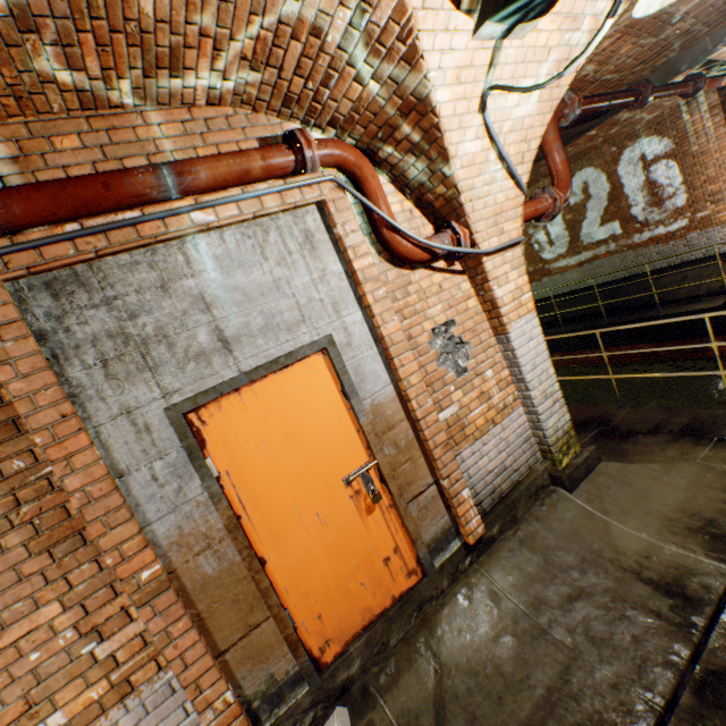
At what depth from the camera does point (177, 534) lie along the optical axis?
88.9 inches

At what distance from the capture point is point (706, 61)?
718 centimetres

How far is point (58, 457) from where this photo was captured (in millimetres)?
1955

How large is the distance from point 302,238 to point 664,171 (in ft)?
37.0

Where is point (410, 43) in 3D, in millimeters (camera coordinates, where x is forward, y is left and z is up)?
(2191, -284, 1928)

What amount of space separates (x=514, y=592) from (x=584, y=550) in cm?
77

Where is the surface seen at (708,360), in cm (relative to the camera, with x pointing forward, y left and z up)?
(828, -788, 6)

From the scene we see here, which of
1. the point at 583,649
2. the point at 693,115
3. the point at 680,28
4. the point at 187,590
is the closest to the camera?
the point at 187,590

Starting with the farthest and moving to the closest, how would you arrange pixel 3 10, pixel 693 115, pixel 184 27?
pixel 693 115 → pixel 184 27 → pixel 3 10

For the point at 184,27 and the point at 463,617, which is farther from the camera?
the point at 463,617

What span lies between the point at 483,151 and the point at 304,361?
230 centimetres

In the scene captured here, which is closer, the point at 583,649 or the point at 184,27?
the point at 184,27

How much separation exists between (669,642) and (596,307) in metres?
10.8

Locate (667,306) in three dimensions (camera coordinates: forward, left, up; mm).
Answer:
(9109, -7643, 1409)

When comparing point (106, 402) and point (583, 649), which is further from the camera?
point (583, 649)

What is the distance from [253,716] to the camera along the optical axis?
93.9 inches

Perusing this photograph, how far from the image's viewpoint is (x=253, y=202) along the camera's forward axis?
2.54 m

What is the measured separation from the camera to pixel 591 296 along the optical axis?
38.8 ft

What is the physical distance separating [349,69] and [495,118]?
1.28 metres

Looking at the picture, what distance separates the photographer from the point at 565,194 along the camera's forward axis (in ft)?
13.8

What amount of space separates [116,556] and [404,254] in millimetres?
2887

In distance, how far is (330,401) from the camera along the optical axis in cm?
282

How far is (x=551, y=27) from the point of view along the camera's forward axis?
8.95ft
